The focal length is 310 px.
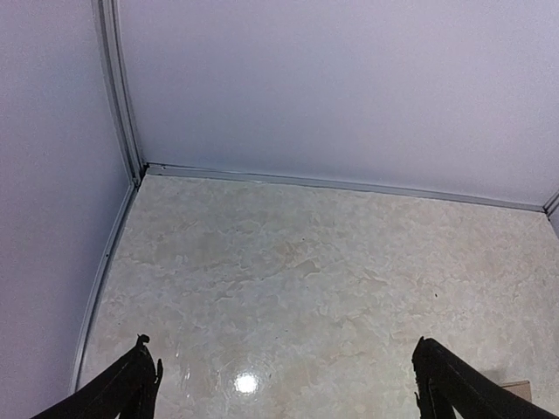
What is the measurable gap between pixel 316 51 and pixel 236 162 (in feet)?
0.929

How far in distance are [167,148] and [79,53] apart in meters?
0.282

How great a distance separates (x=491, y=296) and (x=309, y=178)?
0.462 meters

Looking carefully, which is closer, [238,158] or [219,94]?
[219,94]

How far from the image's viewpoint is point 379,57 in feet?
1.475

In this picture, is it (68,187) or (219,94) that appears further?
(219,94)

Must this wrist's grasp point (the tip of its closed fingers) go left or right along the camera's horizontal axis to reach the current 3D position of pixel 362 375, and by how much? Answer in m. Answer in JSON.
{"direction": "right", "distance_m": 0.118}

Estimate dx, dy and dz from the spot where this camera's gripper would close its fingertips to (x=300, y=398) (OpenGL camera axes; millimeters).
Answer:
(27, -207, -274)

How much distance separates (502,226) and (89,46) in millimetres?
942

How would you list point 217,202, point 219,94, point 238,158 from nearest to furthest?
point 219,94 → point 217,202 → point 238,158

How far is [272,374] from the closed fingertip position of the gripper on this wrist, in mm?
344

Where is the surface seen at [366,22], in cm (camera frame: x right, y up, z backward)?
(13.3, 29.1, -40.5)

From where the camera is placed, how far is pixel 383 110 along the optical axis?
53.2 cm

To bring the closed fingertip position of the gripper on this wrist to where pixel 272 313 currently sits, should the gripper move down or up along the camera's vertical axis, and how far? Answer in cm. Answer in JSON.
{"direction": "down", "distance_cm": 10.6}

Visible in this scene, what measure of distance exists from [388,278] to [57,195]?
0.541 metres

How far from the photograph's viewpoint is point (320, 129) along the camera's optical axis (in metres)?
0.570

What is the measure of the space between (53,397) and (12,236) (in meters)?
0.232

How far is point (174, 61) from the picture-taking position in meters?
0.453

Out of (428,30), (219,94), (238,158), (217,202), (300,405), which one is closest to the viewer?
(300,405)

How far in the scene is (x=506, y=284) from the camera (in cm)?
52.6

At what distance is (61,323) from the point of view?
343mm

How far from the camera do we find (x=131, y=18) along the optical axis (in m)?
0.385

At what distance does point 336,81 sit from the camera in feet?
1.606

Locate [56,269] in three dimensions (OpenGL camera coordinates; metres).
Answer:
(-0.311, -0.082, -0.345)

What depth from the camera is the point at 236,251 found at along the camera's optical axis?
51.3 cm

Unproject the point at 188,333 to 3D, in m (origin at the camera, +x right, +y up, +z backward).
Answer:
(-0.134, -0.180, -0.411)

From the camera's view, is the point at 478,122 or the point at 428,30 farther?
the point at 478,122
